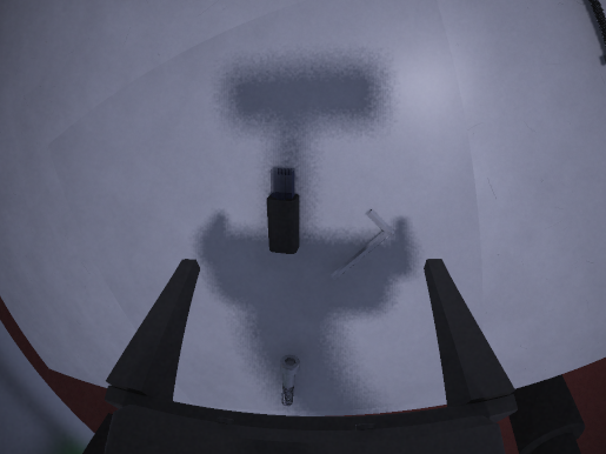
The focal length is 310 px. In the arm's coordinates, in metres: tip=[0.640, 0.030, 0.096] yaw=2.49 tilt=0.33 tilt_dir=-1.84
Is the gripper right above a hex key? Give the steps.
Hex key: pixel (367, 247)
Where the gripper would land: (328, 211)
Offset right in the image ≈ 0.023 m
Offset up in the image ≈ -0.019 m
Image right, in the arm's axes = (cos(yaw), sin(yaw)) = (cos(2.49), sin(2.49)) = (-0.795, 0.606)
Image up, in the arm's axes = (-sin(yaw), cos(yaw)) = (-0.606, -0.795)
Move = offset right · image right + offset up · image up = 0.023 · (-0.795, 0.606) + (-0.019) · (-0.606, -0.795) = (-0.007, 0.029) m
Goal = tip + move = (0.640, 0.030) + (-0.007, 0.029) = (0.633, 0.059) m
Length of the move = √((-0.007)² + 0.029²) = 0.030 m
Lined up (within 0.02 m)? 0.030 ≥ 0.02, so no
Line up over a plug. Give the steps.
Plug: pixel (282, 212)
Where the gripper would land: (328, 211)
Offset right in the image ≈ -0.021 m
Offset up in the image ≈ 0.005 m
Image right, in the arm's axes = (cos(yaw), sin(yaw)) = (cos(2.49), sin(2.49)) = (-0.795, 0.606)
Image up, in the arm's axes = (-sin(yaw), cos(yaw)) = (-0.606, -0.795)
Move = offset right · image right + offset up · image up = -0.021 · (-0.795, 0.606) + 0.005 · (-0.606, -0.795) = (0.014, -0.017) m
Goal = tip + move = (0.640, 0.030) + (0.014, -0.017) = (0.654, 0.013) m
Length of the move = √(0.014² + (-0.017)²) = 0.022 m
Lined up before moving (within 0.02 m)? 0.022 ≥ 0.02, so no
